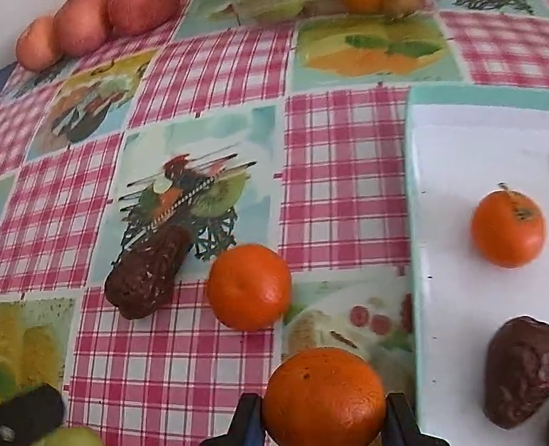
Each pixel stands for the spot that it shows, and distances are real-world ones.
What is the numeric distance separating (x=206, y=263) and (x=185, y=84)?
0.156m

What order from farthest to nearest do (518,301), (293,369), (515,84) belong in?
(515,84) > (518,301) > (293,369)

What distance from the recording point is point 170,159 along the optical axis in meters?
0.260

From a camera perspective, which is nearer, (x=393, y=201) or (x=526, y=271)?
(x=526, y=271)

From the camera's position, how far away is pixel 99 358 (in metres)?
0.200

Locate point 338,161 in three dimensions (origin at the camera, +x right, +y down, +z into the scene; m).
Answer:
(0.035, -0.035, 0.226)

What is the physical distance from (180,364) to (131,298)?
0.132 feet

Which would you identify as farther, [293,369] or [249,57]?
[249,57]

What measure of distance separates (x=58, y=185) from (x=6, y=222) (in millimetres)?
61

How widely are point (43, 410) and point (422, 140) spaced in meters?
0.224

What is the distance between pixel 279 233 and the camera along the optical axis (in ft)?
0.690

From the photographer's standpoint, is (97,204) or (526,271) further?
(97,204)

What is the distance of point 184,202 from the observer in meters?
0.238

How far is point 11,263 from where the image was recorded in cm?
26.0

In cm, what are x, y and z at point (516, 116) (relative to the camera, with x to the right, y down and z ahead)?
(13.5, -6.8, 19.9)

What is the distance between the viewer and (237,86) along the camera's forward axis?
27.6 cm

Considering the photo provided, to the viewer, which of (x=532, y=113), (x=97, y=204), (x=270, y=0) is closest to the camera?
(x=532, y=113)

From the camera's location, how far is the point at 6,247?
272mm

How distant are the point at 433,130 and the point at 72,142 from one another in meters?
0.272

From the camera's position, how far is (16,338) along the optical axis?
0.732ft

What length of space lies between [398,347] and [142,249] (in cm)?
13.3

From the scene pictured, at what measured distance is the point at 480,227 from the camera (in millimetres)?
160

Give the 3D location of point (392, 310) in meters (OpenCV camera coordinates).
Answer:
(0.053, 0.039, 0.174)
